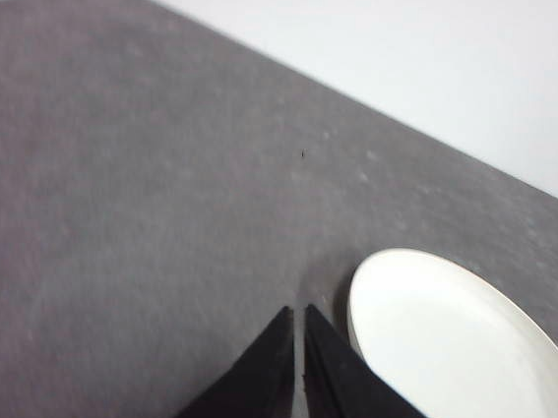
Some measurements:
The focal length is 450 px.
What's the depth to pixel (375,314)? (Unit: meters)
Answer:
Approx. 0.313 meters
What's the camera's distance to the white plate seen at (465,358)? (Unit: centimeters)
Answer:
Approx. 32.0 centimeters
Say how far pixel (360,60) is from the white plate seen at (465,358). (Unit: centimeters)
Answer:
Approx. 50.1 centimeters
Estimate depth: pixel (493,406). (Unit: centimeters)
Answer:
Approx. 29.2 centimeters
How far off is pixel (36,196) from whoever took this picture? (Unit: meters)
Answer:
Approx. 0.274 meters
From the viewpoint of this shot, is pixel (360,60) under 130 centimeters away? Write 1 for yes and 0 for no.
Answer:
1
